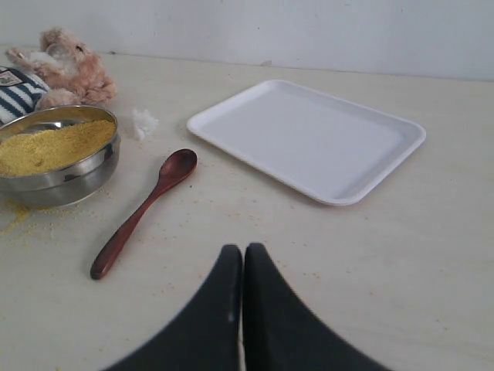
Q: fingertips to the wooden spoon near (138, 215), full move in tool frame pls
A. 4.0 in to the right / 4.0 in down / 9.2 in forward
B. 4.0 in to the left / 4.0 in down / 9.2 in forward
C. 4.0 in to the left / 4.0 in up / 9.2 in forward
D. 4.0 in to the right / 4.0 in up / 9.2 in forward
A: B. 4.0 in to the left / 4.0 in down / 9.2 in forward
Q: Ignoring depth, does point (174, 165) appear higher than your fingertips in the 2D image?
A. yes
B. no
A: A. yes
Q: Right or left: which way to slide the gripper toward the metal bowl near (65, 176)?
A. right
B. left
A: B. left
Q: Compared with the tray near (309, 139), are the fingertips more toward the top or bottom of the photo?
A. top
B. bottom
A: B. bottom
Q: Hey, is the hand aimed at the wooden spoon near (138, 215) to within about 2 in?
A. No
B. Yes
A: A. No
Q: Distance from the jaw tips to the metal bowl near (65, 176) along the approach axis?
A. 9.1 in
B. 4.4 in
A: A. 9.1 in
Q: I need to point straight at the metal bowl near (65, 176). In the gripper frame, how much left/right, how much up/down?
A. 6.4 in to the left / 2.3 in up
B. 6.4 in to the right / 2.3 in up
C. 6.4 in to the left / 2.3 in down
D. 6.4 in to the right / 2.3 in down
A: C. 6.4 in to the left / 2.3 in down
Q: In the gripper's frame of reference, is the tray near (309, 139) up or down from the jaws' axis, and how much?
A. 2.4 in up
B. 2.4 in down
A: B. 2.4 in down
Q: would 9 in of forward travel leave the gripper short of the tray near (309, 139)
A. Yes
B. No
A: A. Yes
